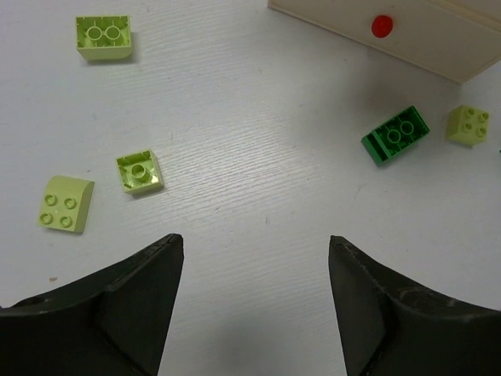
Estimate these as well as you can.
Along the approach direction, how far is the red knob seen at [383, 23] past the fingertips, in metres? ~0.249 m
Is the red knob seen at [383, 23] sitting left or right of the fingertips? Right
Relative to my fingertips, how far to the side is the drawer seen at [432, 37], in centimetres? 16.5 cm right
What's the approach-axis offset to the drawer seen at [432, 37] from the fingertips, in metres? ~0.249 m
